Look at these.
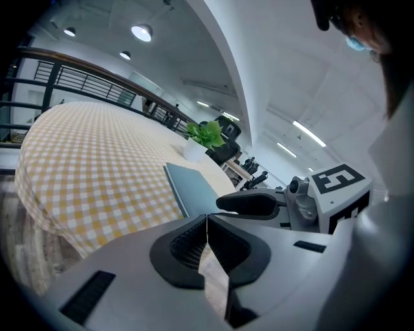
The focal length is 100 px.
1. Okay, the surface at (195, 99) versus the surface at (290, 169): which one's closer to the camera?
the surface at (290, 169)
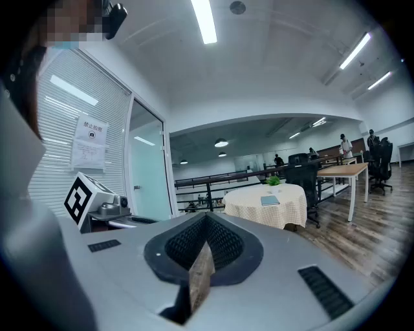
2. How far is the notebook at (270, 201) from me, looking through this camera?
roughly 2.5 feet
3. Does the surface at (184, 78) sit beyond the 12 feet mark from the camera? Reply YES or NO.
NO
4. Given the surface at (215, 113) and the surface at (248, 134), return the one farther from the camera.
the surface at (248, 134)
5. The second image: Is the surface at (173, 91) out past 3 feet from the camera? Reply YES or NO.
YES
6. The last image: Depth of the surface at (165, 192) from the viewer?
roughly 5.7 feet
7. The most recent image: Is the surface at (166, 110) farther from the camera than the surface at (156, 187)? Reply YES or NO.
YES
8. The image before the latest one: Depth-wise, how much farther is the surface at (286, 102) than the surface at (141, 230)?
roughly 7.8 feet
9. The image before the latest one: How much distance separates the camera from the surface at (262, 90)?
roughly 7.2 feet
